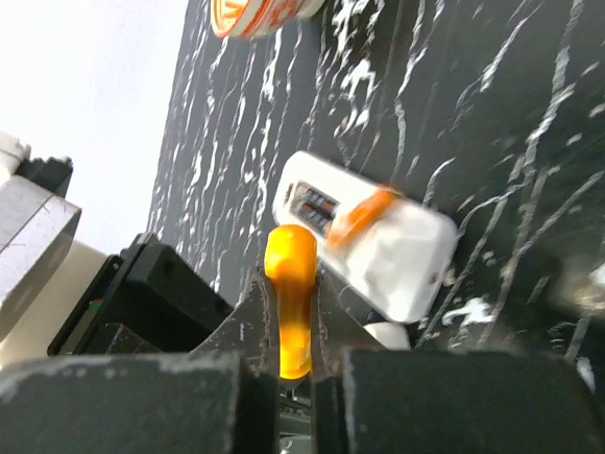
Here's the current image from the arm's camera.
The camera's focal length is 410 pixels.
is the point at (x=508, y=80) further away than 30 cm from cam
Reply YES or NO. NO
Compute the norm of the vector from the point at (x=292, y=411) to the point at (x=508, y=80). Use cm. 16.8 cm
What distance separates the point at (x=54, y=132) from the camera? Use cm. 64.8 cm
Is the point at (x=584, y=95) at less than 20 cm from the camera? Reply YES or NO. YES
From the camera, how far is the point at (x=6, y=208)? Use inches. 4.8 in
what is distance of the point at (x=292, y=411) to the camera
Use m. 0.188 m
